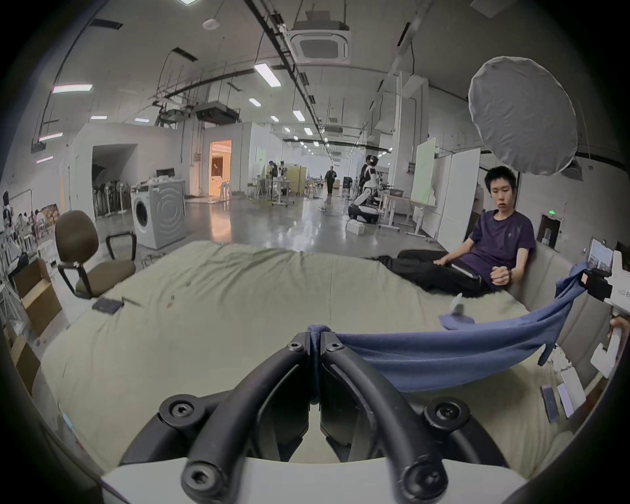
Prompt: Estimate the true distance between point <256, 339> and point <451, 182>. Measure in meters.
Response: Point <451, 182> lies at a distance from point <256, 339> of about 3.647 m.

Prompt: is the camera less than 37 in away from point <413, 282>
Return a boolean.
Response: True

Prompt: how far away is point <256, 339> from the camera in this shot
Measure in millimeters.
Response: Point <256, 339> is at a depth of 402 mm.

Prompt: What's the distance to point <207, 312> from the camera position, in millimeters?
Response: Point <207, 312> sits 450 mm from the camera.

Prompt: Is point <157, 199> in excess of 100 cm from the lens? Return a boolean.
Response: True

